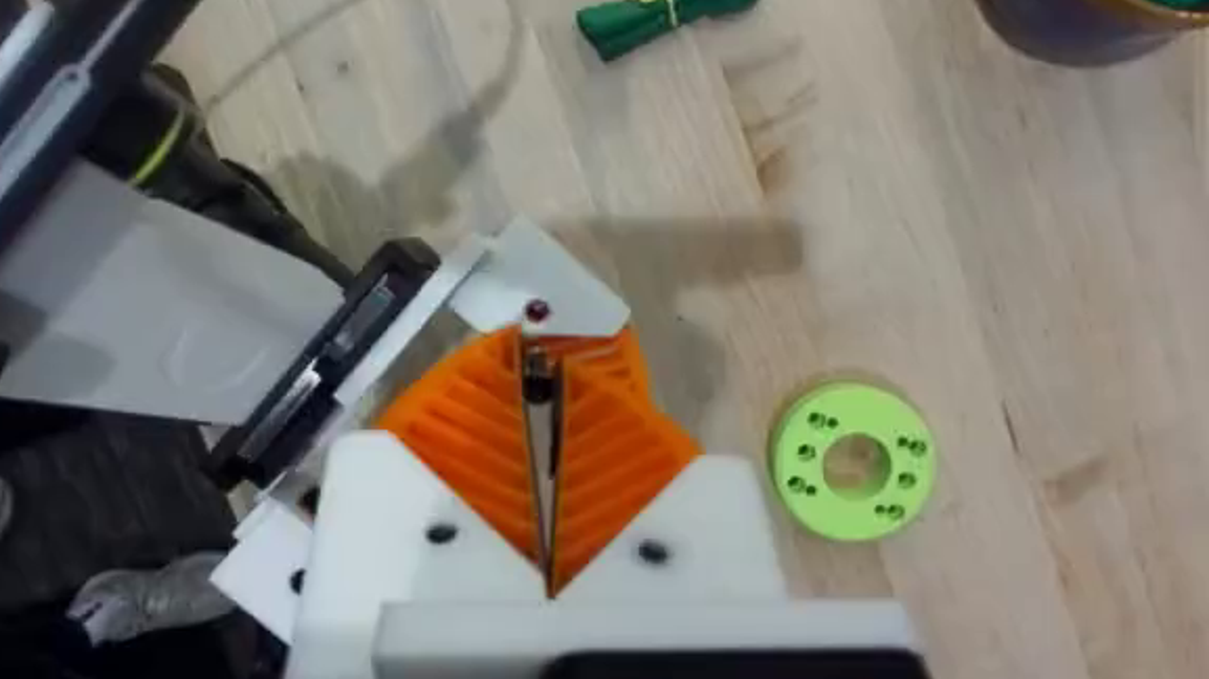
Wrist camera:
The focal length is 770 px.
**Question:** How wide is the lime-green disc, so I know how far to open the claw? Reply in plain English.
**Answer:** It measures about 9 cm.

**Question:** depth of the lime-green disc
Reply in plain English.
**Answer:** The camera is 42 cm from the lime-green disc.

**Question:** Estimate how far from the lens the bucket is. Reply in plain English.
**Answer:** Depth: 36 cm.

